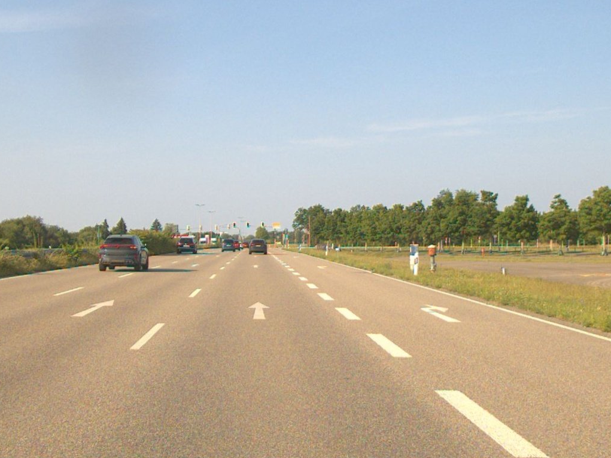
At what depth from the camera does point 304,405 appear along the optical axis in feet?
29.3

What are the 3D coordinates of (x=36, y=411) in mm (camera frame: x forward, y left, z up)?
(8307, 2337, -1512)

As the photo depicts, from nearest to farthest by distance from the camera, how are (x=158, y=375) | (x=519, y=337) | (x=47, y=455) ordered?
(x=47, y=455)
(x=158, y=375)
(x=519, y=337)

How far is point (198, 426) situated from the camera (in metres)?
7.78

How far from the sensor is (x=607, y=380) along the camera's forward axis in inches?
424

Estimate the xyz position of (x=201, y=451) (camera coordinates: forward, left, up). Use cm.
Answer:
(696, 75, -153)

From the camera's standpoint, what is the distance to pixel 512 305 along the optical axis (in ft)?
75.7

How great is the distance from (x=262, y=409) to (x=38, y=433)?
6.87 ft

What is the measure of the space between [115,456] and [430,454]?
2.21m

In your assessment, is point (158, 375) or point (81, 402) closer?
point (81, 402)

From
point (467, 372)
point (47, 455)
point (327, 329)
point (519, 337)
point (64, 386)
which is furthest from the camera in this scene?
point (327, 329)

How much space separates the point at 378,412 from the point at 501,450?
1707 millimetres

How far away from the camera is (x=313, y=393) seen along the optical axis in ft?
31.6

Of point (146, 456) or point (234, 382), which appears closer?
point (146, 456)

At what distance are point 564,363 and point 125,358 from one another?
5570 mm

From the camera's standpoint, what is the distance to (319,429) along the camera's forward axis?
25.8ft

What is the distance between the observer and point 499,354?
13.0 m

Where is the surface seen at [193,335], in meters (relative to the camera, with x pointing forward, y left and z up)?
(15.00, 1.75, -1.59)

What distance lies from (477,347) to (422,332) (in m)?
2.11

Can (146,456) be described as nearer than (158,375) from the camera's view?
Yes

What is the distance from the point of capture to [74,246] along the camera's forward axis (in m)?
51.8

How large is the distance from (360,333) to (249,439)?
8.30 metres

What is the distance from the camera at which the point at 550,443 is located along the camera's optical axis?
7.43 meters
